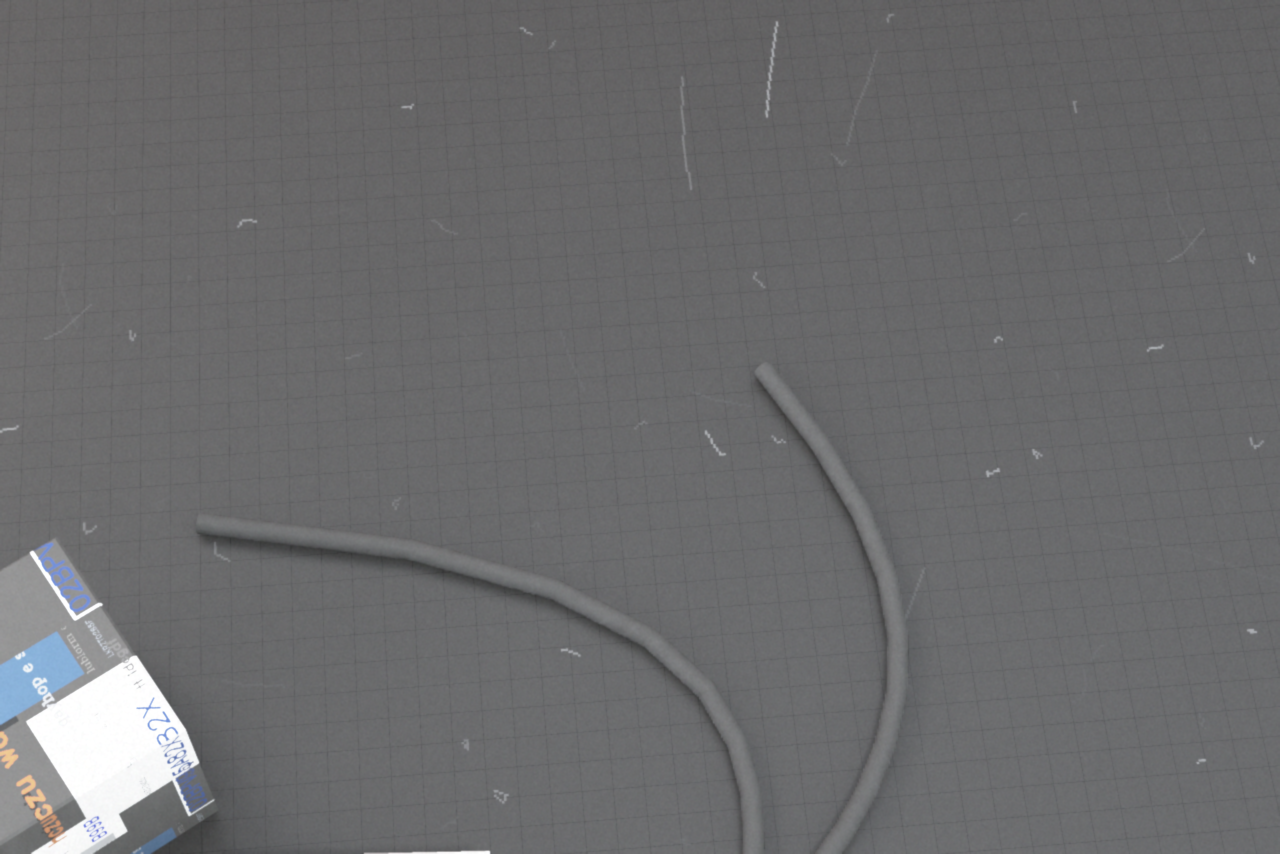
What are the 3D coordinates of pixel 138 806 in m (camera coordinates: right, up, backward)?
(-0.138, -0.104, -0.675)

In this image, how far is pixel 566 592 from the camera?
74.0 cm

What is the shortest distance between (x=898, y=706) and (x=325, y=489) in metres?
0.189

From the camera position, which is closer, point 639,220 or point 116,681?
point 116,681

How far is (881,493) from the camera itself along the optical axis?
30.11 inches

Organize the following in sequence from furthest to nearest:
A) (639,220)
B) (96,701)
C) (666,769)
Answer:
(639,220) → (666,769) → (96,701)

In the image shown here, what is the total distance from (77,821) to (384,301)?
0.212m

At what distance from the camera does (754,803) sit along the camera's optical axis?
0.710m

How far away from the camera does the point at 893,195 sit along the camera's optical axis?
2.681ft

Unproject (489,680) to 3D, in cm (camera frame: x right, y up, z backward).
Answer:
(-4.5, -7.6, -73.4)

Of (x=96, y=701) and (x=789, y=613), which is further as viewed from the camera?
(x=789, y=613)

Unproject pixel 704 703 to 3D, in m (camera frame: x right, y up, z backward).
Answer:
(0.019, -0.082, -0.726)

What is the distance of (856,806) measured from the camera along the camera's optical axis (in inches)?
27.94

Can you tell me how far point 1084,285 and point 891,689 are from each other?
0.161m

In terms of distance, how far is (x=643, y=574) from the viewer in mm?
751

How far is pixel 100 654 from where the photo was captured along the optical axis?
665 millimetres

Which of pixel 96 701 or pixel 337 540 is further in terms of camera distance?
pixel 337 540

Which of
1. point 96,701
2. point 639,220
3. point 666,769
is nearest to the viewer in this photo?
point 96,701

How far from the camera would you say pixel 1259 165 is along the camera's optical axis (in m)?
0.825

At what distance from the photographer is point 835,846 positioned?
0.704 metres

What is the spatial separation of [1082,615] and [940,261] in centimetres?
13.1

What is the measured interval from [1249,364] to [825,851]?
21.8 centimetres
